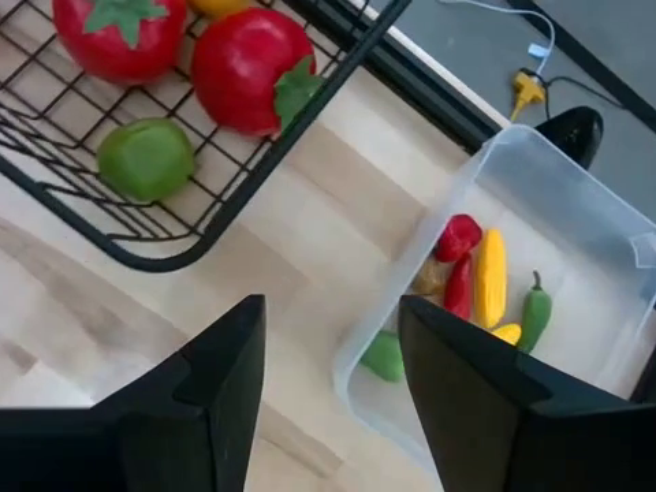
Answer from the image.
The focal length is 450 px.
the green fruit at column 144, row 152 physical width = 50 mm
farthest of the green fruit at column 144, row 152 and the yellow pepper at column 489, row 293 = the yellow pepper
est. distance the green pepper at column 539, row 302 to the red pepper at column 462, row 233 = 72 mm
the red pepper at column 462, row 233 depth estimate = 279 mm
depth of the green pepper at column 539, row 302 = 290 mm
